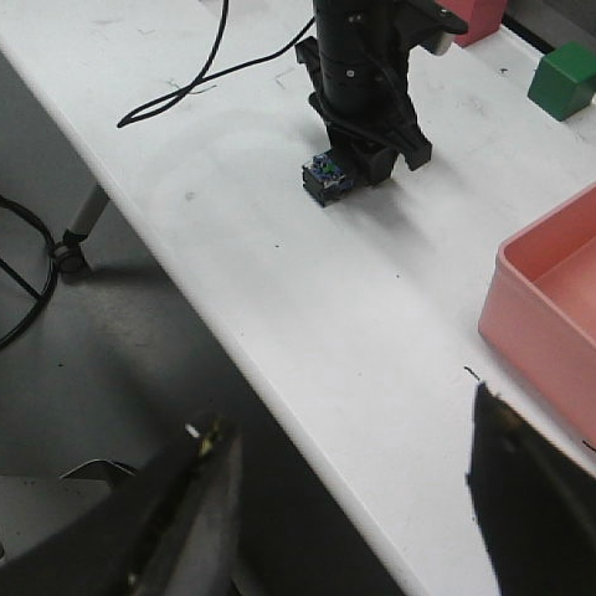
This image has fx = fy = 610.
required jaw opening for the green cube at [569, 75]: 6.4 centimetres
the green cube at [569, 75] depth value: 58.8 centimetres
